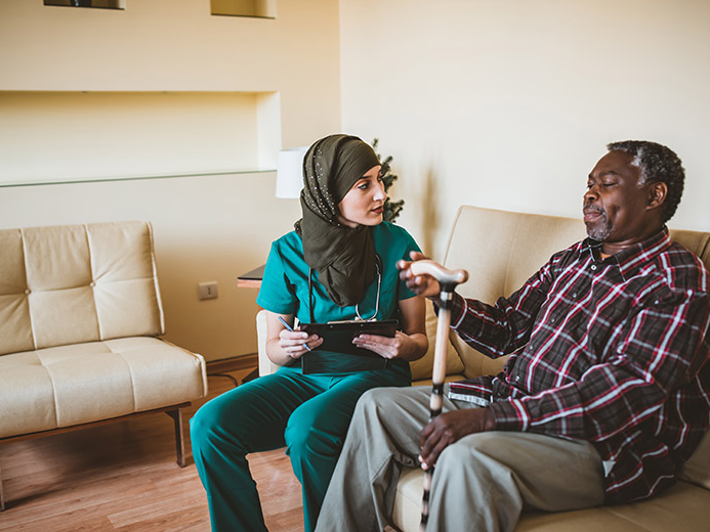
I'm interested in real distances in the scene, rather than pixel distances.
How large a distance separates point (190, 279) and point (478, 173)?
5.37 ft

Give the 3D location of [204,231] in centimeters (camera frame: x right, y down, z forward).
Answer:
(-78, -18, 365)

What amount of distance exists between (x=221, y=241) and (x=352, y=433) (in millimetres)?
2124

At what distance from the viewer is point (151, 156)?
3.66m

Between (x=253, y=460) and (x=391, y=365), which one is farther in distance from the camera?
(x=253, y=460)

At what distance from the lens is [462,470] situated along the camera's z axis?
148 centimetres

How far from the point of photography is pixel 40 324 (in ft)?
9.38

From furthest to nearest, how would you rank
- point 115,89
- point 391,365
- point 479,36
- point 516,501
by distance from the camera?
point 115,89, point 479,36, point 391,365, point 516,501

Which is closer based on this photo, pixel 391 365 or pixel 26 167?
pixel 391 365

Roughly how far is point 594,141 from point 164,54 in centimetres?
214

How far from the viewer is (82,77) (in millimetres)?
3259

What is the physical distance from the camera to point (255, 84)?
12.1 ft

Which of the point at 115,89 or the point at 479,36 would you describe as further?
the point at 115,89

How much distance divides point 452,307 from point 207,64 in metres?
2.24

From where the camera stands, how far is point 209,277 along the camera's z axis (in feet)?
12.2

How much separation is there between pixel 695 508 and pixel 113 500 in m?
1.88

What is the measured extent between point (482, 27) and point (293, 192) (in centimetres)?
108

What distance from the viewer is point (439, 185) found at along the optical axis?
3.15 m

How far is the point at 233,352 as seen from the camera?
3.86m

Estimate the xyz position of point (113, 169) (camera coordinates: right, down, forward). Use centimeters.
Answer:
(-123, -49, 356)

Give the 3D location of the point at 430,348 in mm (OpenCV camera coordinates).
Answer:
(262, 284, 2412)

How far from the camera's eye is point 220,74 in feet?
11.7

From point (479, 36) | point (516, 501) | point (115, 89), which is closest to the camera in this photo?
point (516, 501)
